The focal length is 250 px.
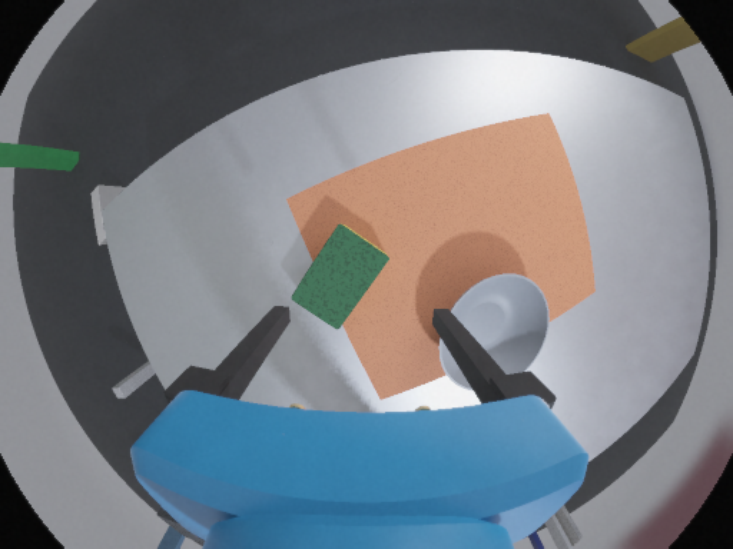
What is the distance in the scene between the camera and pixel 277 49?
761 millimetres

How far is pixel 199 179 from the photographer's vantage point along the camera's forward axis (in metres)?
0.291

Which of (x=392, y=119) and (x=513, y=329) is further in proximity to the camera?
(x=513, y=329)

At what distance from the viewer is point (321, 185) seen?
297 mm

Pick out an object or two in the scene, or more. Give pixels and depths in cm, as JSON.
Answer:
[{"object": "bowl", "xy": [501, 323], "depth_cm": 32.8}, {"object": "sponge", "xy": [340, 276], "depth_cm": 27.9}]

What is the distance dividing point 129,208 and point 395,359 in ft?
1.688

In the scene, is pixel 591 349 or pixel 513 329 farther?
pixel 591 349

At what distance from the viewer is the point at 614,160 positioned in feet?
0.913

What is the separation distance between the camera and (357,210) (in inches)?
11.93

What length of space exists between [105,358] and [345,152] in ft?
7.109

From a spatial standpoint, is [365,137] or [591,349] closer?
[365,137]

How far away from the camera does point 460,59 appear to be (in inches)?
10.17

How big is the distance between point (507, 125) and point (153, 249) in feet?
1.879

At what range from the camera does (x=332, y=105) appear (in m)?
0.276

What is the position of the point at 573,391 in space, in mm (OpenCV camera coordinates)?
(432, 244, 366)

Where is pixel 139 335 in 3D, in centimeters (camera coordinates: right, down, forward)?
(-43.5, 11.7, 33.9)

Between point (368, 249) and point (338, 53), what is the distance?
103.9 centimetres

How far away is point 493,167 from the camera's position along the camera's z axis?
0.955ft
